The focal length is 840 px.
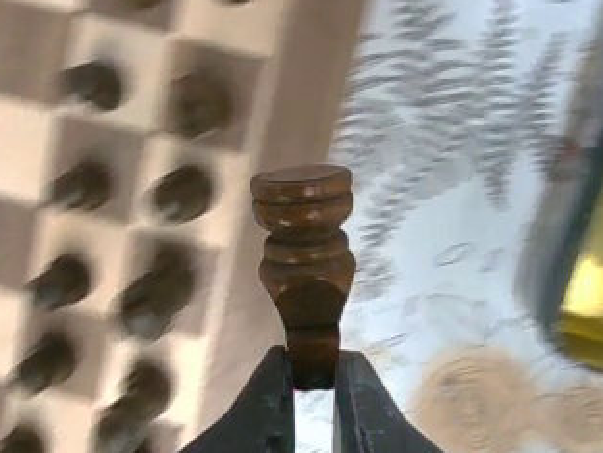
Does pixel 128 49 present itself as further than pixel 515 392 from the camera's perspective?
No

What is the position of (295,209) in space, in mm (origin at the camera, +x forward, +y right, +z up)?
(135, -1, 3)

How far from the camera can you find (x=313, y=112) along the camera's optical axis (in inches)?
10.20

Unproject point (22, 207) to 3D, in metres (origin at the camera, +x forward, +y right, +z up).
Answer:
(0.269, -0.089, 0.006)

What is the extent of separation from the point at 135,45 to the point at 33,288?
0.08 meters

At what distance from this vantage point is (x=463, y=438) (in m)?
0.30

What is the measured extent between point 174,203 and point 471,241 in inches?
4.03

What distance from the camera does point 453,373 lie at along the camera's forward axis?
0.960 feet

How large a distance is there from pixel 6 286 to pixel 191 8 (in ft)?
0.35

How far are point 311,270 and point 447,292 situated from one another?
16.2cm

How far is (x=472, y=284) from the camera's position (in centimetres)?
28.8

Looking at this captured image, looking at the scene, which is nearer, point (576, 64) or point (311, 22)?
point (311, 22)

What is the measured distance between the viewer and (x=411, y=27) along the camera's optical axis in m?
0.28

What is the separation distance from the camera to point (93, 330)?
0.896 ft

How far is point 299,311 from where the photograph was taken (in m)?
0.14

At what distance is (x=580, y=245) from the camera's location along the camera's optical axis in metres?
0.28

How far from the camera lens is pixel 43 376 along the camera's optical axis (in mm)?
271

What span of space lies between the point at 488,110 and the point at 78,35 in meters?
0.13

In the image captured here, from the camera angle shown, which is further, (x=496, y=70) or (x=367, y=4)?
(x=496, y=70)

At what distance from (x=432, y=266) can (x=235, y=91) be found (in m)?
0.09

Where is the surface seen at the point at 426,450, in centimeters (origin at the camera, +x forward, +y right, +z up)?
(9.4, 1.4, -2.6)
